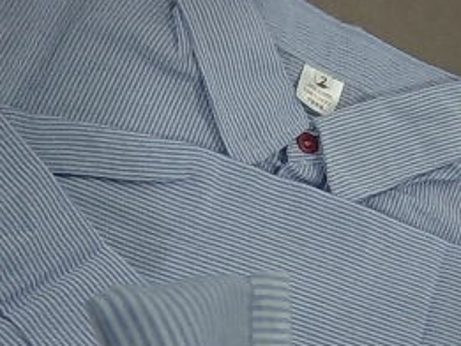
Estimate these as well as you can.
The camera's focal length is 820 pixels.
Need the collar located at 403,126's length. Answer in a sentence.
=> My estimate is 6.3 inches.
